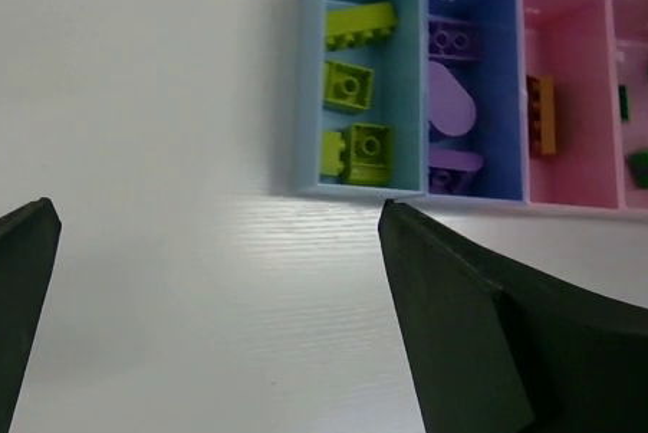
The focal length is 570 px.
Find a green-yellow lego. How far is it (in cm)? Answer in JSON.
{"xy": [362, 25], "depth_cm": 42.1}
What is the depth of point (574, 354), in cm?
6.5
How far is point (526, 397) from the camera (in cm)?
7.5
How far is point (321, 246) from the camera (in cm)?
42.4
